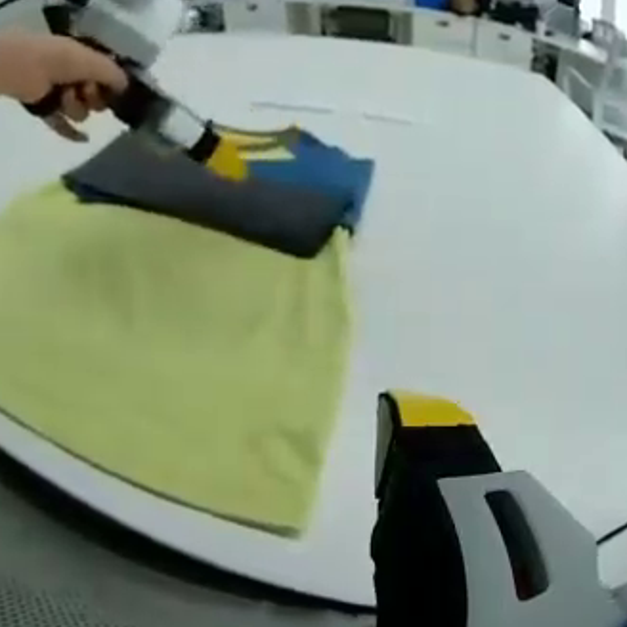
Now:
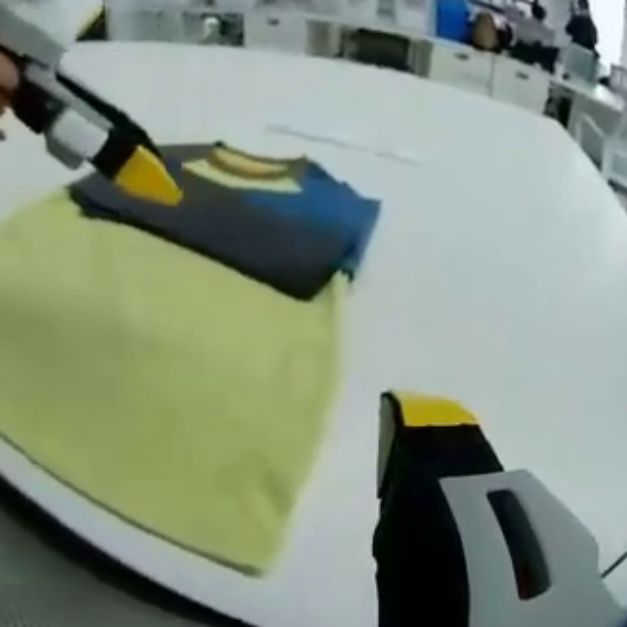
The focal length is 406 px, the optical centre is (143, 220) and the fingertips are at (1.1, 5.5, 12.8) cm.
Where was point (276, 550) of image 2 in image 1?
[310, 508]
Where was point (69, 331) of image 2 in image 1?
[76, 311]
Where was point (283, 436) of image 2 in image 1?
[301, 394]
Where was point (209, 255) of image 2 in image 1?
[209, 226]
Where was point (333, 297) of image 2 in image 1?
[336, 253]
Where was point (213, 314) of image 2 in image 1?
[218, 281]
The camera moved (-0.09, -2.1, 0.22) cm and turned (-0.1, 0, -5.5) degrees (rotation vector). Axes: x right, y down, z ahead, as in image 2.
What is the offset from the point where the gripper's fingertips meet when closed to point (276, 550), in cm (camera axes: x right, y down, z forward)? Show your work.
Match in image 1: (310, 508)
Lens distortion: too large to triangulate
Estimated depth ≈ 15.3 cm
Right of the camera ≈ 7.1 cm
Down from the camera ≈ 17.5 cm
Offset = (right, down, depth) − fingertips = (7.1, 17.5, 15.3) − (1.1, 5.5, 12.8) = (6.0, 12.0, 2.5) cm
Is that point where the fingertips would close? no
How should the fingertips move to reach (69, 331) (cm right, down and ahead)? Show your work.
Match in image 1: (76, 311)
Lens distortion: small
Without the rotation = (76, 311) rotated by (0.1, 0, 5.5) degrees = (68, 303)
Shift in y = 303 − 331 = -28 px
Pixels from centre = 303 − 220 = 83 px
Depth = (focal length × move down − pixels from centre × move ahead) / shift = (406 × (-2.1) − 83 × 0.22) / (-28) = (-852.6 − 18.26) / (-28) = -870.86 / (-28) = 31.1 cm
Right of the camera ≈ -5.9 cm
Down from the camera ≈ 8.9 cm
Offset = (right, down, depth) − fingertips = (-5.9, 8.9, 31.1) − (1.1, 5.5, 12.8) = (-7.0, 3.4, 18.3) cm
Is that point where the fingertips would close? no
